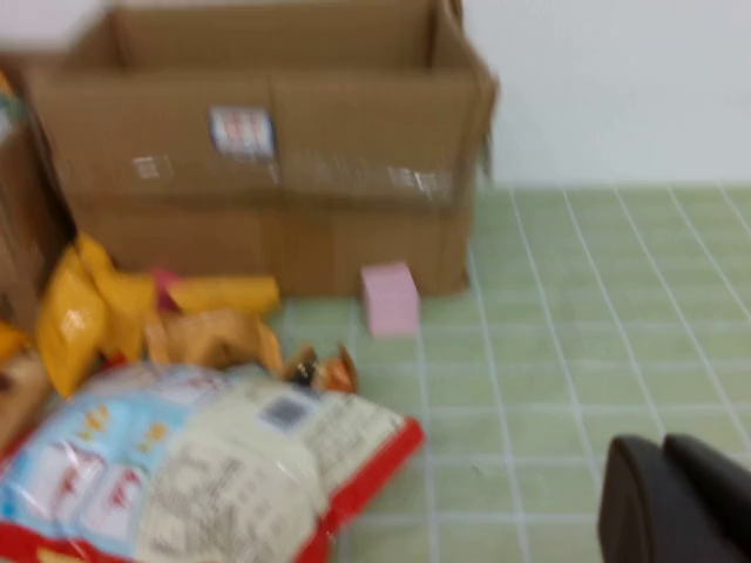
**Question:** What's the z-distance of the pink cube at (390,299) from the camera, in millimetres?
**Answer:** about 513 mm

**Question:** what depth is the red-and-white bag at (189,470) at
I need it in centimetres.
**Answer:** about 35.4 cm

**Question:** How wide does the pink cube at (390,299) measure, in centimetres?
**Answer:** about 4.2 cm

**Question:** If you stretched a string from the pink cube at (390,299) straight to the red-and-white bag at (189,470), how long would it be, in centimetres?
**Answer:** about 20.7 cm

